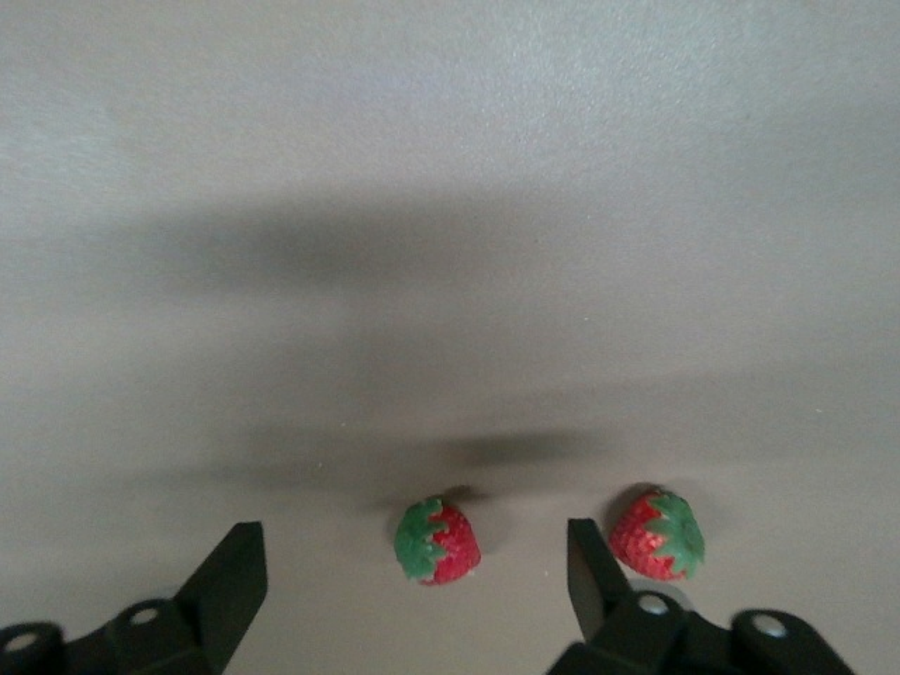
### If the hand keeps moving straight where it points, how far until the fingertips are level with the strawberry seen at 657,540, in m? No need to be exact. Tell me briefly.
The gripper's remaining advance to be level with the strawberry seen at 657,540 is 0.03 m.

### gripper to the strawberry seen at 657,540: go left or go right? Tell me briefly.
The strawberry seen at 657,540 lies to the gripper's right.

